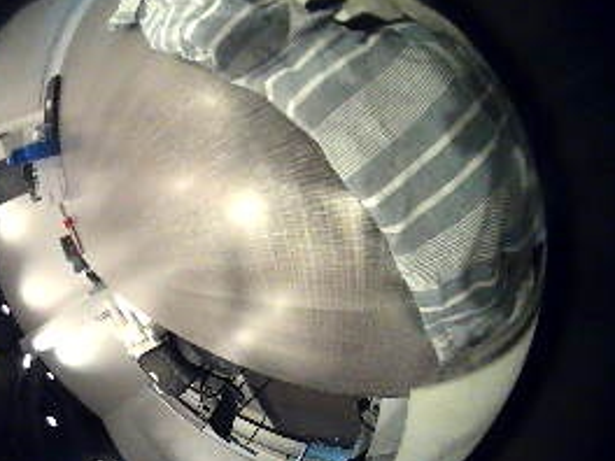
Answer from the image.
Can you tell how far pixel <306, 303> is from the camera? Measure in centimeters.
10.0 centimeters

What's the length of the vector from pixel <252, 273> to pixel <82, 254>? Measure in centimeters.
108.1 centimeters

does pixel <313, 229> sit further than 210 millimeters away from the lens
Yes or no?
no

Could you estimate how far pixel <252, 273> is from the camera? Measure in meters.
0.103 meters

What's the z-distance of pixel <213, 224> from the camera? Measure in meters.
0.098 meters

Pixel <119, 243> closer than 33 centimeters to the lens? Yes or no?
yes

